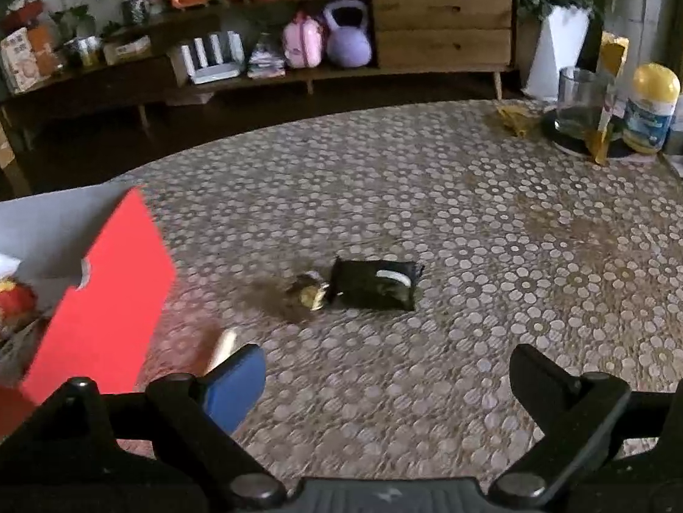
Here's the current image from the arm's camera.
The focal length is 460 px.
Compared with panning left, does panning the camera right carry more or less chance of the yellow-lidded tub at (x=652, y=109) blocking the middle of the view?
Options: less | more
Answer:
more
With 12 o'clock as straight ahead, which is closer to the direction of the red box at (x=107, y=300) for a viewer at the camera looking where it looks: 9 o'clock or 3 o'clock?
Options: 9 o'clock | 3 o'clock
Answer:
9 o'clock
